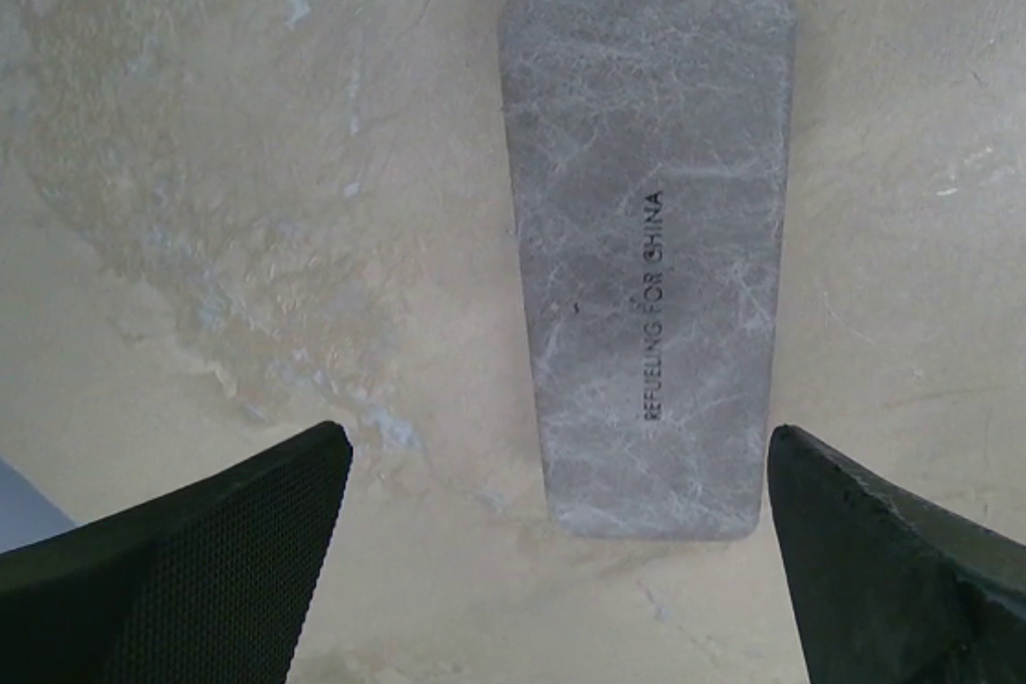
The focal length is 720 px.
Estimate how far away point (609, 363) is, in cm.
19.5
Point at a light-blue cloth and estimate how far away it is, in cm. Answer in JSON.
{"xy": [30, 519], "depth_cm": 28.7}
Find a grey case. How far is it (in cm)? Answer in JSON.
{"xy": [648, 91], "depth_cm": 16.0}
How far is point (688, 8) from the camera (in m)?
0.151
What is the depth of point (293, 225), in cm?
22.1
